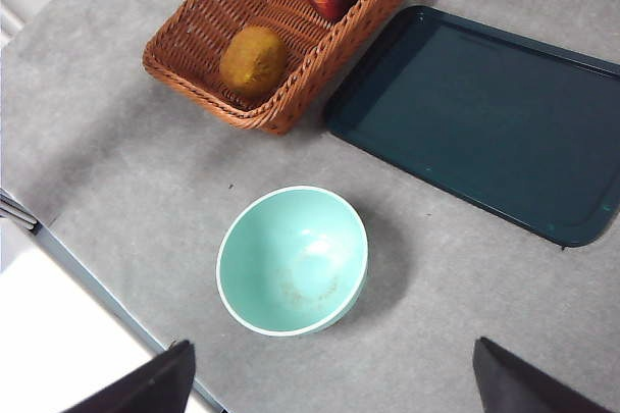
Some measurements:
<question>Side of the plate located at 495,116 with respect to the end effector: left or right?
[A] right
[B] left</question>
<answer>[A]</answer>
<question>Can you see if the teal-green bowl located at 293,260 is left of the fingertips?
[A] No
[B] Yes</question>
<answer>[B]</answer>
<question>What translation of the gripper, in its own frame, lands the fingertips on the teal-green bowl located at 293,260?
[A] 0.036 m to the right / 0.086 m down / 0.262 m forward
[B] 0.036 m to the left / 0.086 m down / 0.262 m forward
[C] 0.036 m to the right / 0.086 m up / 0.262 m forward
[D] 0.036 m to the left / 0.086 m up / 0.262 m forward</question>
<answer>[B]</answer>
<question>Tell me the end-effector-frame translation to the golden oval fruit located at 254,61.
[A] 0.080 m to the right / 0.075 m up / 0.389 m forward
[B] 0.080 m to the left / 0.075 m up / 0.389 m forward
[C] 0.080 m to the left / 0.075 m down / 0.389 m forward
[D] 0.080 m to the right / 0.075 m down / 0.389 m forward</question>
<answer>[B]</answer>
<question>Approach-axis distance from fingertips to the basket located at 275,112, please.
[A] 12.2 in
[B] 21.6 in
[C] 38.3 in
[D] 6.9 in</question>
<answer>[A]</answer>
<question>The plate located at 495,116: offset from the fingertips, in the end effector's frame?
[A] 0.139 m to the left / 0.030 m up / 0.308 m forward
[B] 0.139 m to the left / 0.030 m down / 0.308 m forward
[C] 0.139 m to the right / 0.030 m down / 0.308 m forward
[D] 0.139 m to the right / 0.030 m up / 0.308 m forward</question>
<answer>[D]</answer>
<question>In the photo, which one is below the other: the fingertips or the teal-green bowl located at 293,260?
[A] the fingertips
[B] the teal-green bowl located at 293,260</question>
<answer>[A]</answer>
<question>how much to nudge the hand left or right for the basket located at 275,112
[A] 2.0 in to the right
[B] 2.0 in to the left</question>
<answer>[B]</answer>
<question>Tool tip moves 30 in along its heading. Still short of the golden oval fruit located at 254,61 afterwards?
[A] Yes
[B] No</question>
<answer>[B]</answer>
